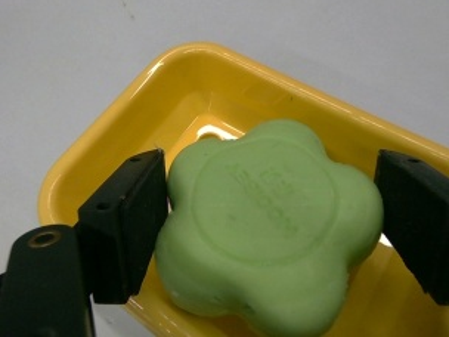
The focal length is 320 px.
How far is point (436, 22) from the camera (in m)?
0.17
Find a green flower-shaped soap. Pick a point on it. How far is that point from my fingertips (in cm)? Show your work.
Where the fingertips would meet: pixel (267, 178), depth ≈ 11.2 cm
Green flower-shaped soap: pixel (269, 222), depth ≈ 7.4 cm
Ahead = object depth − fingertip depth = 7.4 − 11.2 = -3.8 cm
Right of the fingertips ≈ -0.2 cm
Down from the fingertips ≈ 0.8 cm
Straight-line distance = √(ahead² + right² + down²) = √((-3.8)² + (-0.2)² + 0.8²) = 3.9 cm
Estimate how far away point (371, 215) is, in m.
0.08
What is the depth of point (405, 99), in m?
0.15
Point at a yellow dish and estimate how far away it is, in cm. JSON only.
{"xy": [112, 155], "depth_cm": 12.4}
